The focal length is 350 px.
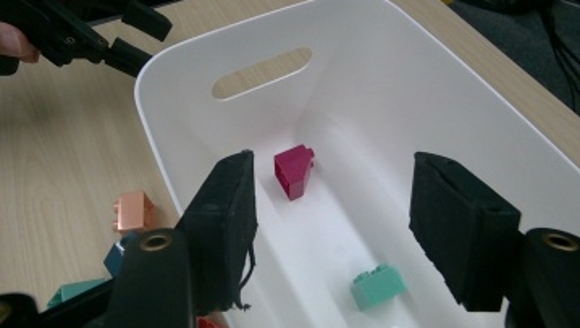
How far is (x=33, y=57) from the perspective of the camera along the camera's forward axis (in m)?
0.27

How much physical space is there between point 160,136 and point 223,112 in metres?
0.07

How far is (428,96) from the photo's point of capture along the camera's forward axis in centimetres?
24.4

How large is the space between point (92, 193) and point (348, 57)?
25.2cm

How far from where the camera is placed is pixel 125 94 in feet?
1.23

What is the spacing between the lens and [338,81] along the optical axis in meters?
0.30

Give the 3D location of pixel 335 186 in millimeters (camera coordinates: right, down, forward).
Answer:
(42, 21, 323)

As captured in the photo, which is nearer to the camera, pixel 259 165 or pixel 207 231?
pixel 207 231

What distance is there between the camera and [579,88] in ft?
4.19

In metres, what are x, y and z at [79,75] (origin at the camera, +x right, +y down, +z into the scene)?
(-0.229, -0.097, 0.387)

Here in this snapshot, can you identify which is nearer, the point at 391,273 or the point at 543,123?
the point at 391,273

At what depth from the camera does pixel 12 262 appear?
287mm

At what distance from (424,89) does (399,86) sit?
0.02 m

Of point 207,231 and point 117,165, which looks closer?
point 207,231

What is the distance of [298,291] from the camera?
0.28 m

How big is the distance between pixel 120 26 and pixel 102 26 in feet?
0.07

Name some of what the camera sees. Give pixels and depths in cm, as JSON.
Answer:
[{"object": "teal brick", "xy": [378, 285], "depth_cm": 25.2}]

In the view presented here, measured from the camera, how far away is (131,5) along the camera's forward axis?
1.029 feet
